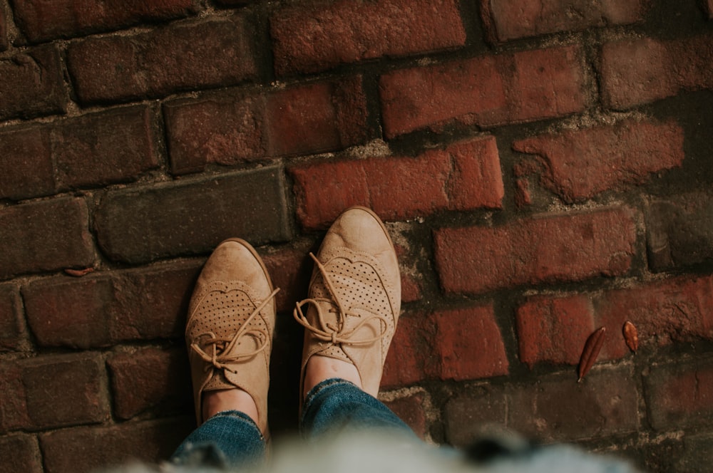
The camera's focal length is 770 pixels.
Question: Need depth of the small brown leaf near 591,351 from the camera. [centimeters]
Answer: It's roughly 79 cm from the lens.

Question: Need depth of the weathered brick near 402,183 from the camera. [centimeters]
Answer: It's roughly 78 cm from the lens.

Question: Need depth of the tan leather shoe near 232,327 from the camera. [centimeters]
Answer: It's roughly 81 cm from the lens.

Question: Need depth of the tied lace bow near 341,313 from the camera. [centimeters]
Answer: It's roughly 80 cm from the lens.

